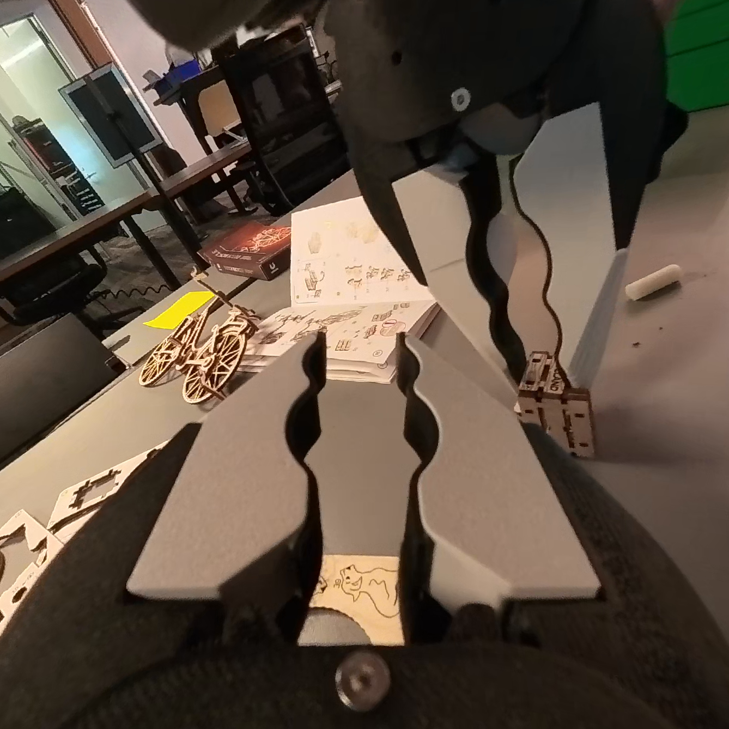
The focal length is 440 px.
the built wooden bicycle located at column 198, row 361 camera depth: 355 mm.
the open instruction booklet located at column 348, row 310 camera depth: 354 mm.
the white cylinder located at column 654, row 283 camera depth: 237 mm.
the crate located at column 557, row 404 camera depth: 164 mm.
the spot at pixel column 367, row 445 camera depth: 238 mm.
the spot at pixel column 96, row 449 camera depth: 360 mm.
